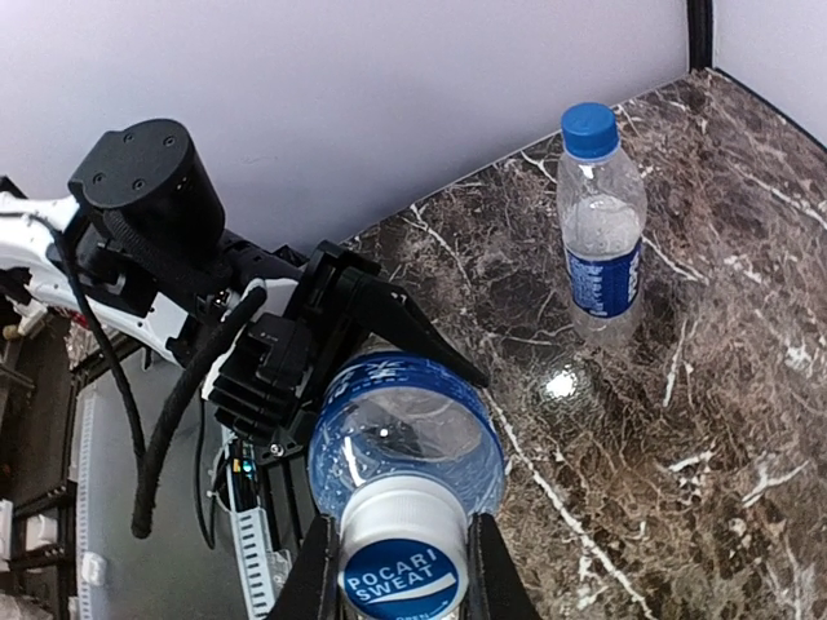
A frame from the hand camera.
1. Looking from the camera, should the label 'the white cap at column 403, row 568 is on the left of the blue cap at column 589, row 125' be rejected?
no
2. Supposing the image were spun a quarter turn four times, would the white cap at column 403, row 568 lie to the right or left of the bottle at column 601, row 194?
left
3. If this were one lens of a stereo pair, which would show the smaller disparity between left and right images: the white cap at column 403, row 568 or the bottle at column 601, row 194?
the bottle
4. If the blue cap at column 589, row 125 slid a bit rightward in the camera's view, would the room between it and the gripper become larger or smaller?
larger
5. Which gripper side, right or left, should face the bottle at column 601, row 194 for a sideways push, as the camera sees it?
right
